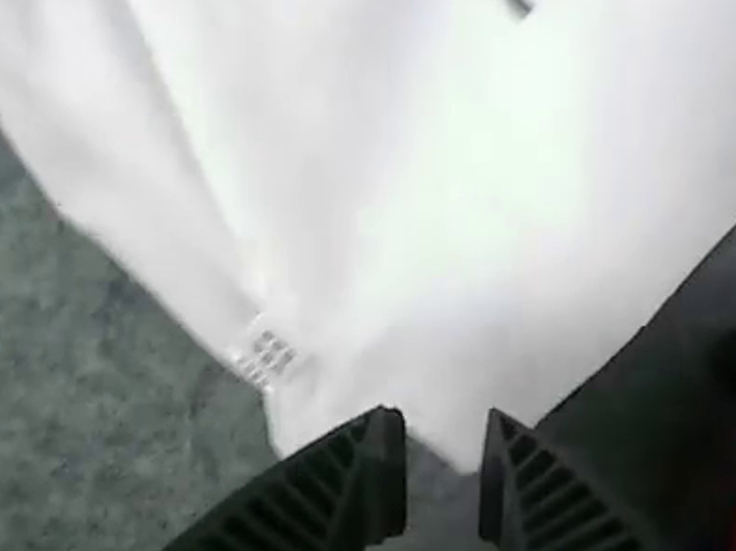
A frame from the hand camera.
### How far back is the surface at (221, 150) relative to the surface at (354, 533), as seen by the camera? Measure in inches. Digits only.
2.9

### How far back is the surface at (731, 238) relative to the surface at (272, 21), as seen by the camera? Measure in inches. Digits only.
1.3

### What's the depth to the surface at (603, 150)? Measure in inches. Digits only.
7.7

